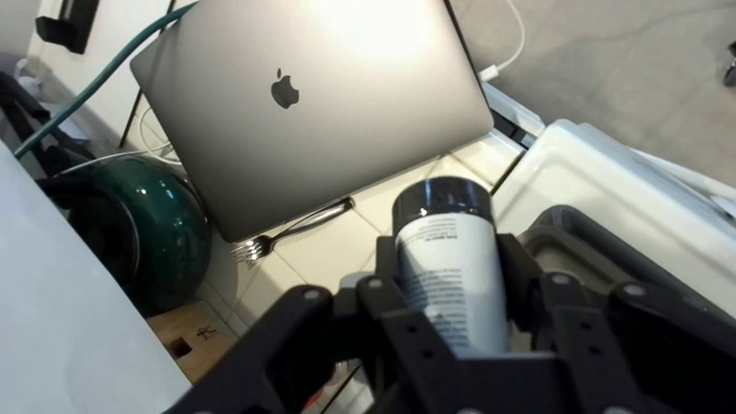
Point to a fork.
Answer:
(299, 227)

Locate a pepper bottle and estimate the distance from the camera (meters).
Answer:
(455,282), 0.136 meters

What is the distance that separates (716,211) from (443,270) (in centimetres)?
34.7

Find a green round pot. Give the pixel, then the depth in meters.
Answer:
(155, 225), 0.511 meters

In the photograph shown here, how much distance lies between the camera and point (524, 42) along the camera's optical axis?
4.069ft

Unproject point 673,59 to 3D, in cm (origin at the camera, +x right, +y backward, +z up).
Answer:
(77.5, -108.3, 38.7)

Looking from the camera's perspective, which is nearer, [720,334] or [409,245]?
[720,334]

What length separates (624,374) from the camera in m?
0.08

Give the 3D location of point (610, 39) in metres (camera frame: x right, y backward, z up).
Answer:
(0.648, -1.141, 0.462)

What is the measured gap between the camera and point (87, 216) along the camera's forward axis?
0.54 meters

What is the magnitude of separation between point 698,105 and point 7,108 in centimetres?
146.1

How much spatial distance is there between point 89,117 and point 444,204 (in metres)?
0.73

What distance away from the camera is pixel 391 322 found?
99 mm

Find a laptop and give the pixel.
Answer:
(322,115)

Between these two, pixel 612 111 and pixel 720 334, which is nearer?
pixel 720 334

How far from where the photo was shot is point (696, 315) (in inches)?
4.22

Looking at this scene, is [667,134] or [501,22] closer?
[667,134]

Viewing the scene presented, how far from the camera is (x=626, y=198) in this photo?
1.153ft

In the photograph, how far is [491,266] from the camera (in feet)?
0.47

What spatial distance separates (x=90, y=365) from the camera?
31.1 centimetres

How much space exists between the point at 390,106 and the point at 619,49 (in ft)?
3.38
